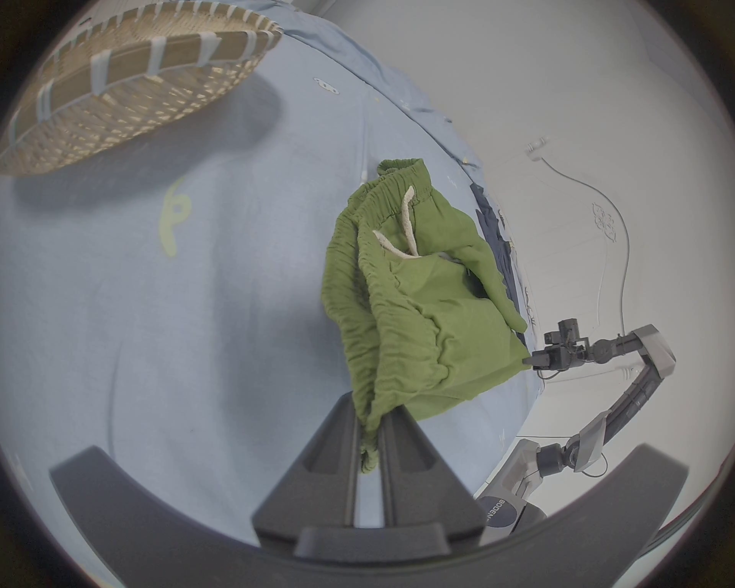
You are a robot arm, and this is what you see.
Any idea how far the spot at <238, 306> is from the spot at <278, 393>? Use mm.

~54 millimetres

Any idea how far the spot at <272, 331> is from the spot at <412, 133>? Use mm.

~564 millimetres

Any idea how far the spot at <500, 130> is from the spot at <265, 148>? Use mm.

~1848 millimetres

Which of the spot at <412, 133> and the spot at <272, 331> is the camera farther from?

the spot at <412, 133>

